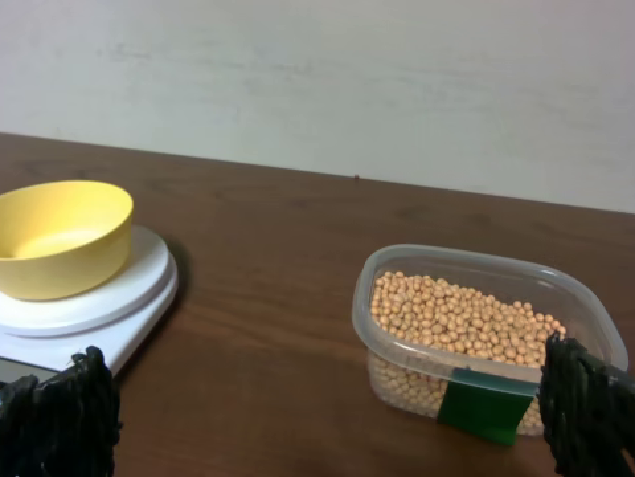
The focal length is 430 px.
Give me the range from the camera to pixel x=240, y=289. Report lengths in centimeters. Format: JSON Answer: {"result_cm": 39}
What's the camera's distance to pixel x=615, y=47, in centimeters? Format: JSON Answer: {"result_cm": 49}
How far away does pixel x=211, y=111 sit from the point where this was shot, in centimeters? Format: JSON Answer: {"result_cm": 62}
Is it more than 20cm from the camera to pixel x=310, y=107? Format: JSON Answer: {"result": true}
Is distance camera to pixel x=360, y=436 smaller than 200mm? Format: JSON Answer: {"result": false}
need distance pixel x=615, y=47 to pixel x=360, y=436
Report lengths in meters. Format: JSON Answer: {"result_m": 0.51}
